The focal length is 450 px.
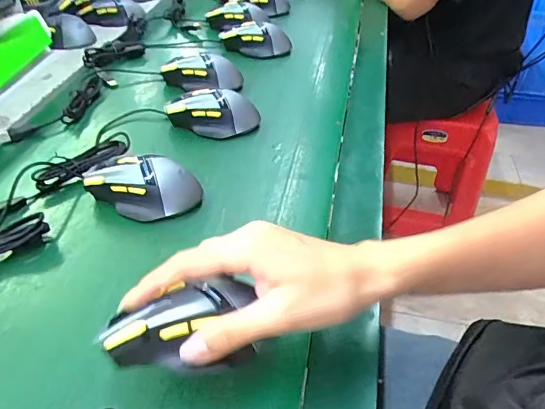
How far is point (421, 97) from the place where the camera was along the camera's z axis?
1.057 metres

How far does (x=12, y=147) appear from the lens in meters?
0.523

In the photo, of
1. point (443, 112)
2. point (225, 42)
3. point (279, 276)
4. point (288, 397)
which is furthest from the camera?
point (443, 112)

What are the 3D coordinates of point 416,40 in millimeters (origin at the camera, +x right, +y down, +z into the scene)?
(301, -344, 936)

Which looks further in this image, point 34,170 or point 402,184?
point 402,184

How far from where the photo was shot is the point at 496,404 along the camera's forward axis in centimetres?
32.1

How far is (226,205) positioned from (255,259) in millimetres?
193

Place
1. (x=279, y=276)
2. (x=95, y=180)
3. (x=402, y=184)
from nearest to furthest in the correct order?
(x=279, y=276) < (x=95, y=180) < (x=402, y=184)

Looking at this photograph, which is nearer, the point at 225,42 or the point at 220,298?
the point at 220,298

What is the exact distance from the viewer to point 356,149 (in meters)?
0.544

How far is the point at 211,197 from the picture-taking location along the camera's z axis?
0.471 meters

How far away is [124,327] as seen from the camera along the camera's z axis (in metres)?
0.273

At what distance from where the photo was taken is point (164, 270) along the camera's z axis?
11.03 inches

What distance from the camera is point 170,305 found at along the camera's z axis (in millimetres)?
277

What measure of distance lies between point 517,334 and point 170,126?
0.444 metres

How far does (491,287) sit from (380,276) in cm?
12.0

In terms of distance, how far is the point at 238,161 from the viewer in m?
0.517

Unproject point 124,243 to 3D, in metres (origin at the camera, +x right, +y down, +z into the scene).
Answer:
(-0.141, 0.037, 0.424)

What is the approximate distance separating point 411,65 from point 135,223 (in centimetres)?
77.4

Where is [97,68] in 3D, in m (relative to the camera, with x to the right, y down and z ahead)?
(-0.254, -0.197, 0.649)

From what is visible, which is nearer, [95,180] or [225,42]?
[95,180]

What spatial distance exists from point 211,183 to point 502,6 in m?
0.830

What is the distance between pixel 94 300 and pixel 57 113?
284 mm
